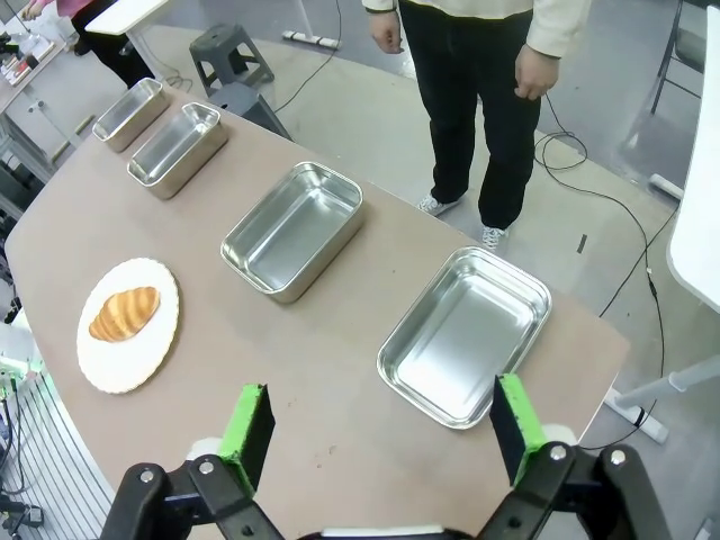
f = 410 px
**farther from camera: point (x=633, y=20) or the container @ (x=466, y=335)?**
Point (x=633, y=20)

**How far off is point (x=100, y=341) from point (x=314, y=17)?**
275.4 centimeters

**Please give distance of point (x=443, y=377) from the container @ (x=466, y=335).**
5.6 centimeters

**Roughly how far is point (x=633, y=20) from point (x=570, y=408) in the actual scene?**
296.4 centimeters

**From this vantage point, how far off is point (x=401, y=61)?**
208.1 centimeters

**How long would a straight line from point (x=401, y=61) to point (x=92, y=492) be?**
235.1 centimeters

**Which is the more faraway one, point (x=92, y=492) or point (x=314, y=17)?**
Point (x=314, y=17)

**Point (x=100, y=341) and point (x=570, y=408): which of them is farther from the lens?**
Point (x=100, y=341)

